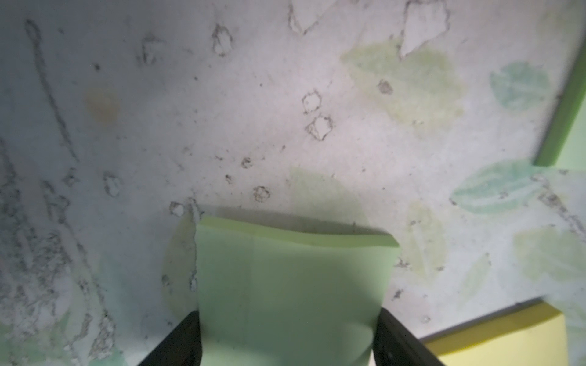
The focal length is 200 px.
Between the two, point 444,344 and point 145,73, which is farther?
point 444,344

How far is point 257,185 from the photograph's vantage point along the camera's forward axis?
8.0 cm

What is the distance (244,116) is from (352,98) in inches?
1.50

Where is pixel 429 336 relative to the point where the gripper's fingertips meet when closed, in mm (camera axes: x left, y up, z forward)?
(-67, -11, 0)

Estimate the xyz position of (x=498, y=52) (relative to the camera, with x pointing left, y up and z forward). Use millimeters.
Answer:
(-69, 44, 67)

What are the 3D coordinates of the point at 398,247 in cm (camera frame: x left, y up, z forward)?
(-4.4, -1.9, 8.1)

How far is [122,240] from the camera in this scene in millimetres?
85

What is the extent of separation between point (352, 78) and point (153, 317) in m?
0.125

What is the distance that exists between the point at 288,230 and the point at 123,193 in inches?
2.60

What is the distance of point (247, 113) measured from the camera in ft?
0.239

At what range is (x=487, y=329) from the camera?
92mm

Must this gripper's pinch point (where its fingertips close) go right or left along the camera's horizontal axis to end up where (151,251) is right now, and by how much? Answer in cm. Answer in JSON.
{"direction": "left", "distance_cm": 5.7}

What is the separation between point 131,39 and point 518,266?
170mm

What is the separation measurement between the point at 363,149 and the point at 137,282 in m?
0.108

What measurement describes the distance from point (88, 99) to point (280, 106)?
6.7 centimetres

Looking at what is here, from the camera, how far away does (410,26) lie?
0.214ft

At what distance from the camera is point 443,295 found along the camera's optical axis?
0.091m

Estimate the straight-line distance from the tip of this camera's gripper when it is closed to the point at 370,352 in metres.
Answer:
0.038

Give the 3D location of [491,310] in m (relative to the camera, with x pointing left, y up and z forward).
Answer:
(-0.093, -0.048, 0.092)

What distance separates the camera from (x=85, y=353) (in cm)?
10.1

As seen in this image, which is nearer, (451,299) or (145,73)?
(145,73)

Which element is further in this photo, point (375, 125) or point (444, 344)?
point (444, 344)

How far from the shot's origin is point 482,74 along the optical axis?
2.70 inches

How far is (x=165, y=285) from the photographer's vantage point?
0.090 meters
